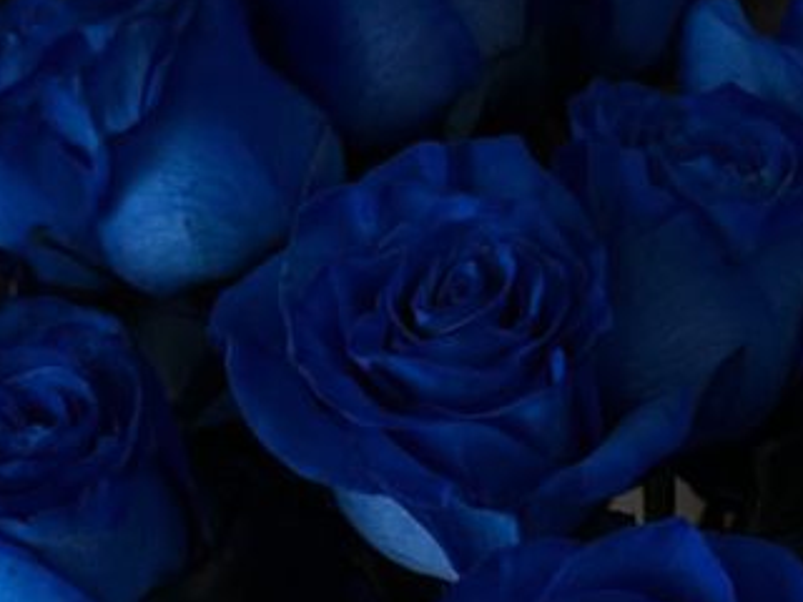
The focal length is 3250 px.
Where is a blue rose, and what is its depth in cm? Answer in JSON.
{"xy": [445, 357], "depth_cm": 56.0}
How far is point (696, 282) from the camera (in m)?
0.59
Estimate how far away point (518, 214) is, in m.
0.57
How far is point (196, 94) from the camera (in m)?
0.63
